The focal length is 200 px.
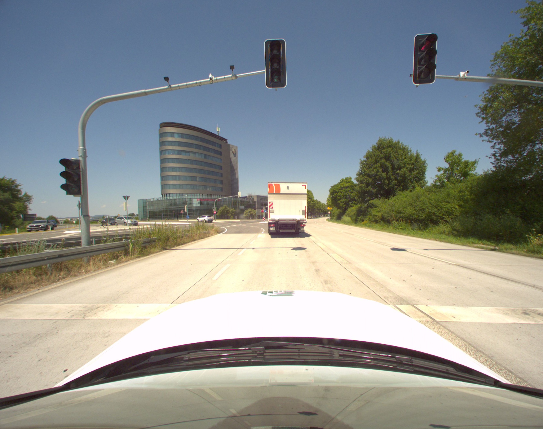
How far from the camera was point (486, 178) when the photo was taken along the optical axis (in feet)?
46.8

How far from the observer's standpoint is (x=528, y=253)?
787 centimetres

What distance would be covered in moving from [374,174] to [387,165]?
6.99 feet

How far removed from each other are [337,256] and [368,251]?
1.81 metres

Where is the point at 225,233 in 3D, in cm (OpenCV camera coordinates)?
(-433, 170, 1778)

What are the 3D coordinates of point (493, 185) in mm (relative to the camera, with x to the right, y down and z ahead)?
(15962, -2004, 14892)

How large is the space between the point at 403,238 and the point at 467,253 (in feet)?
17.5

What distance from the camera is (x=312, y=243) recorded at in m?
10.8

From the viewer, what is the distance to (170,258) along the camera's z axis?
7.34 metres

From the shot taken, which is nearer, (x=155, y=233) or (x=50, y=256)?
(x=50, y=256)

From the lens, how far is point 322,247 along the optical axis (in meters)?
9.51

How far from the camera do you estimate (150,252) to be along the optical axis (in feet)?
27.4

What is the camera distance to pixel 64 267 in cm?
572

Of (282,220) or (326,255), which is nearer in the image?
(326,255)

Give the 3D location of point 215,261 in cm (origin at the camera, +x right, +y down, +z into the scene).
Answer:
(-200, 159, 674)

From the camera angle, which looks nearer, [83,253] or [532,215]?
[83,253]

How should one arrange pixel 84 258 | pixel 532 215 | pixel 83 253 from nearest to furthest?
pixel 83 253 → pixel 84 258 → pixel 532 215

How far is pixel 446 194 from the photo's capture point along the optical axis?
17.1 metres

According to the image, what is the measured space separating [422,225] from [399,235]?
14.7 feet

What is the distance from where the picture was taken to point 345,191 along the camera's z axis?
51.5 m

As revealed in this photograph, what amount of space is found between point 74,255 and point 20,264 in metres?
1.17

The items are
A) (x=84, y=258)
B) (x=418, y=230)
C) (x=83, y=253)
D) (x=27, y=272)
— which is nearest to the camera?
(x=27, y=272)

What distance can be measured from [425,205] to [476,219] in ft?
14.7
